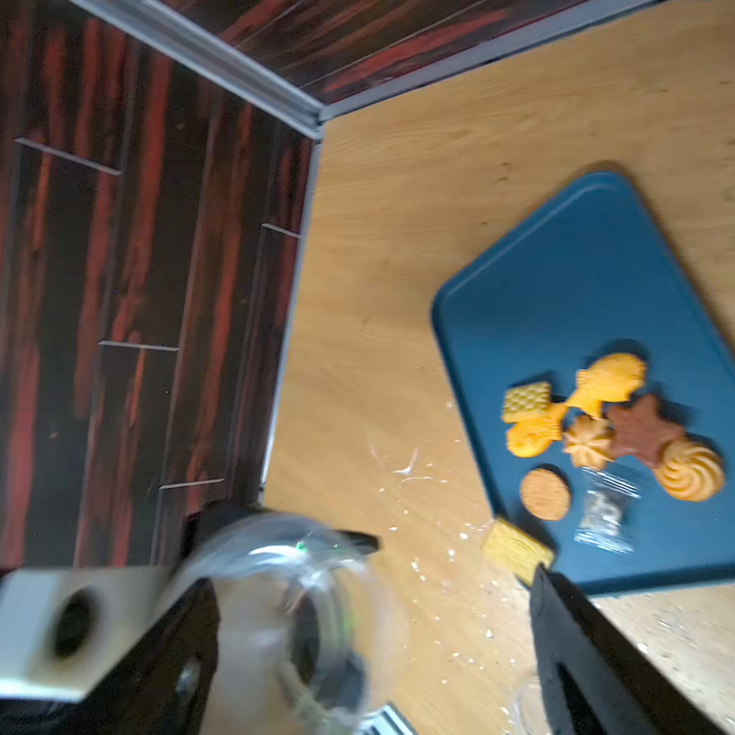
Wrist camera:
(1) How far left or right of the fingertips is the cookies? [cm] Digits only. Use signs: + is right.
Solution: 17.8
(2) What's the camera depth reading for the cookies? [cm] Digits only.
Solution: 33.9
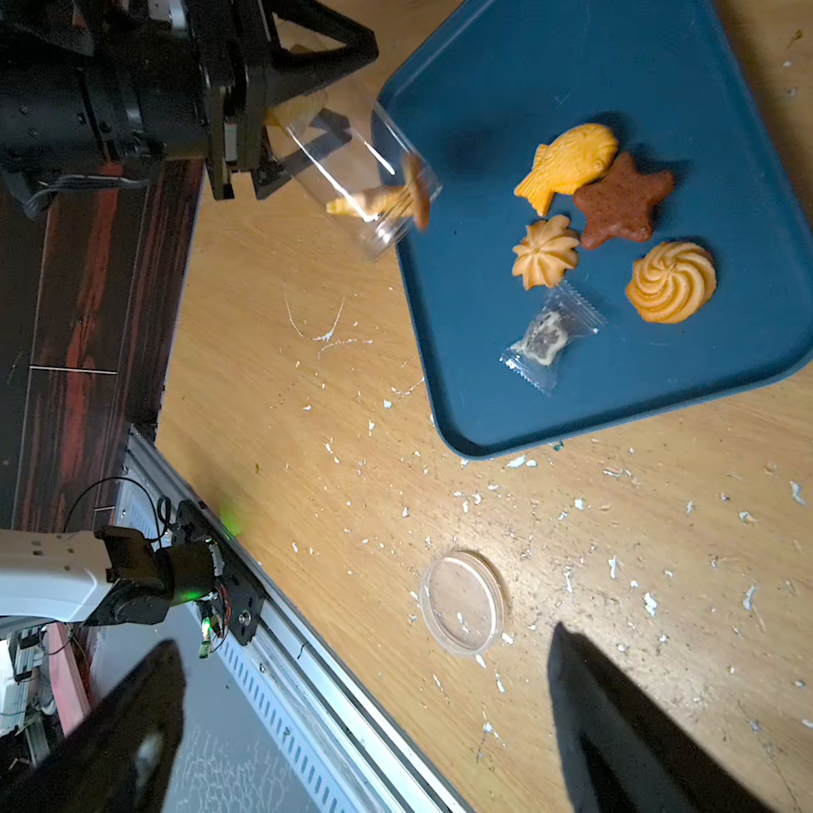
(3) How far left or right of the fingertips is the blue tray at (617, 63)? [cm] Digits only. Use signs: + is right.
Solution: 15.2
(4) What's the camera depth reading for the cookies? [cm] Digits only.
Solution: 25.5
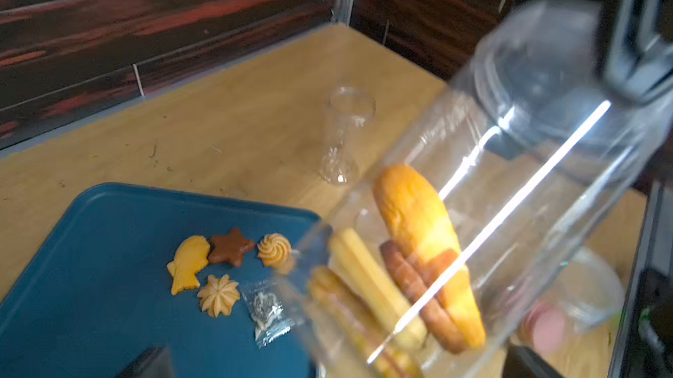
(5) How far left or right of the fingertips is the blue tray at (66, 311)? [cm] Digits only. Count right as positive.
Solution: -26.1
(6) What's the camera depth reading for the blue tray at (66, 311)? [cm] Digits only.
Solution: 34.0
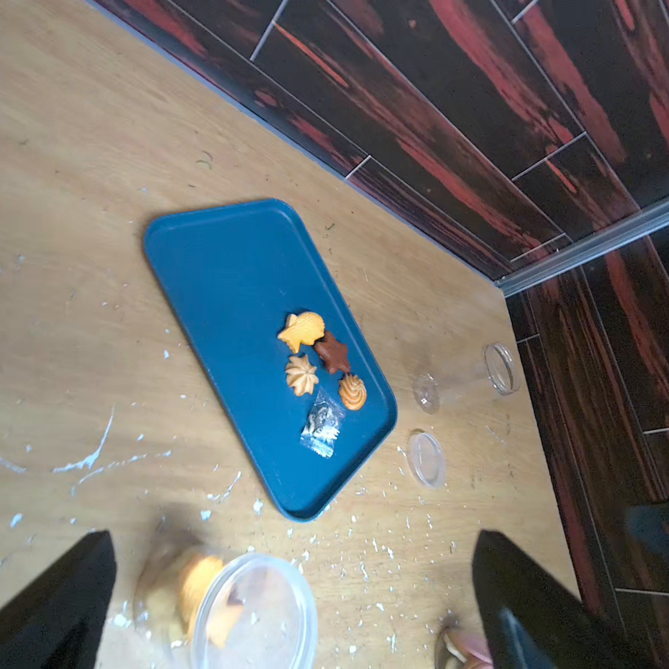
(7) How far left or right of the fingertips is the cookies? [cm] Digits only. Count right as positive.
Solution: 5.4
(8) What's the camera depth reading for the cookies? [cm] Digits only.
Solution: 43.6
